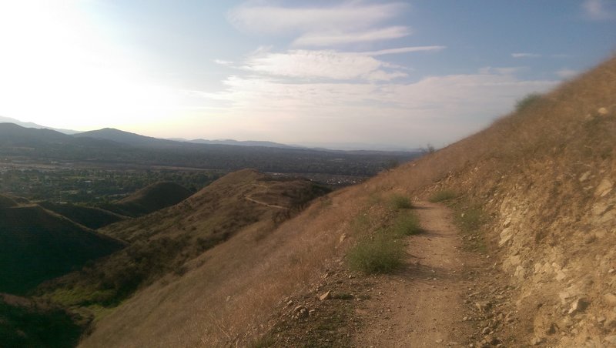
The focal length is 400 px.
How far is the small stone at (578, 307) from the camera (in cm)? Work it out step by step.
Endpoints: (568, 311), (589, 303)
Physical size ≈ 25.1 cm
Size in pixels = sqrt((589 - 568)^2 + (311 - 303)^2) = 22 px
Distance from the camera = focal length * physical size / size in pixels = 400 * 25.1 / 22 = 456.4 cm
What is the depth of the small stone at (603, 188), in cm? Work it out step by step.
Endpoints: (610, 179), (595, 196)
Physical size ≈ 33.8 cm
Size in pixels = sqrt((610 - 595)^2 + (196 - 179)^2) = 23 px
Distance from the camera = focal length * physical size / size in pixels = 400 * 33.8 / 23 = 587.8 cm
